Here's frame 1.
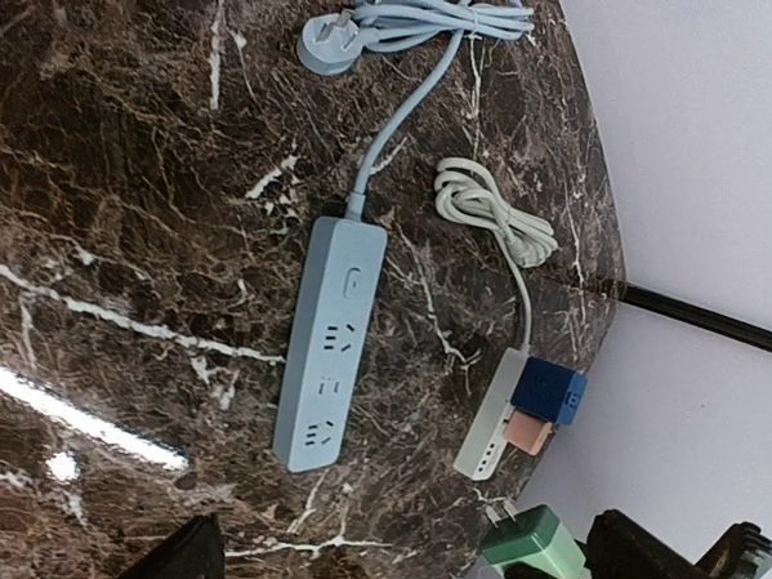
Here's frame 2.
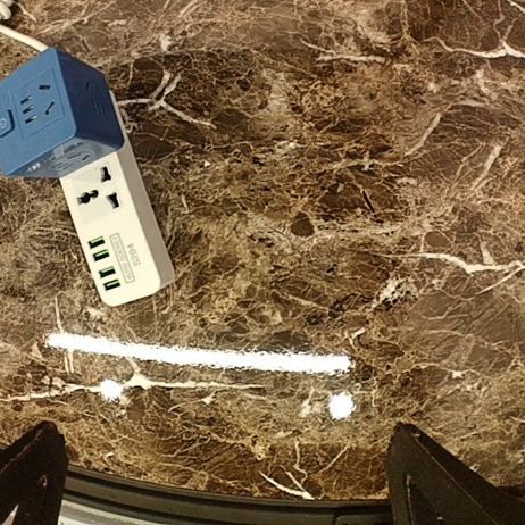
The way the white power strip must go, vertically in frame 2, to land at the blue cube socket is up.
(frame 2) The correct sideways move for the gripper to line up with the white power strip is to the left.
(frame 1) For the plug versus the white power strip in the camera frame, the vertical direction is down.
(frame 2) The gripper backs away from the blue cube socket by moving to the right.
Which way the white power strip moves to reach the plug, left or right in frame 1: right.
